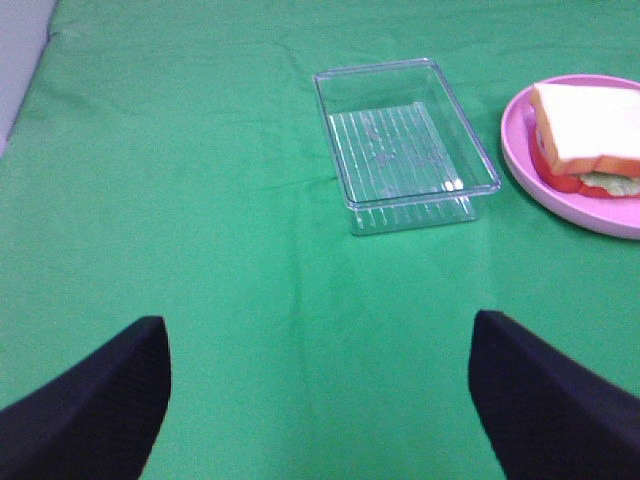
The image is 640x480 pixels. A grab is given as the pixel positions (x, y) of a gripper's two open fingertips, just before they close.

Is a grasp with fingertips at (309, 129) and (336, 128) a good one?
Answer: Yes

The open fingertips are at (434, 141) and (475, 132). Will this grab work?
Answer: Yes

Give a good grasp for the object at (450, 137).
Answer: [[310, 144], [343, 140]]

